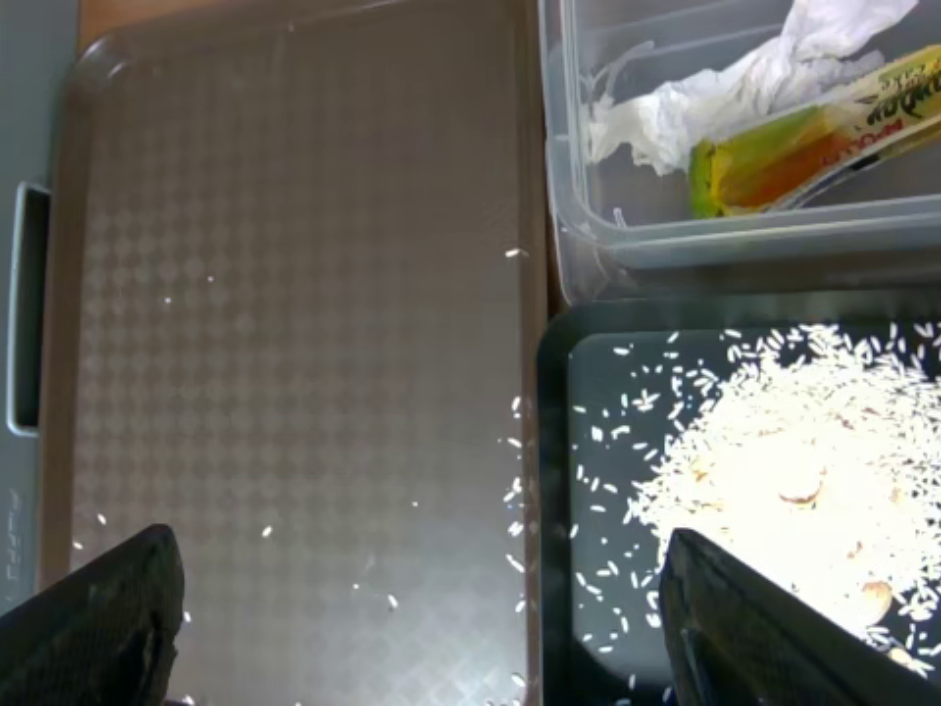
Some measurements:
Input: Give the depth of the black tray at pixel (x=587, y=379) relative to the camera.
A: 17.0 centimeters
B: 29.4 centimeters
Output: B
Input: How far left or right should I steer the arm to line up with the black tray?
A: right by 7.9 centimeters
B: left by 7.9 centimeters
Output: A
